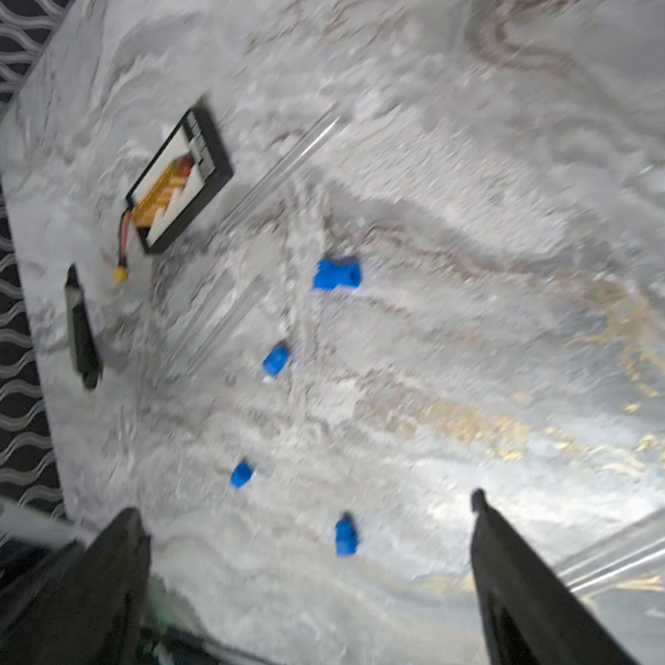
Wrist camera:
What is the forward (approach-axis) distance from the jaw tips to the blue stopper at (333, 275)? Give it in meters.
0.239
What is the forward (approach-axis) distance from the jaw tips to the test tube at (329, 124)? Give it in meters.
0.286
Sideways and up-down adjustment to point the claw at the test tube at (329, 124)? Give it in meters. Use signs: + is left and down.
(-0.007, -0.031)
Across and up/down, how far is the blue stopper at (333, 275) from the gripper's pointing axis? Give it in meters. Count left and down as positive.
(-0.010, 0.061)
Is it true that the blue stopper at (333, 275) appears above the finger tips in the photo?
yes
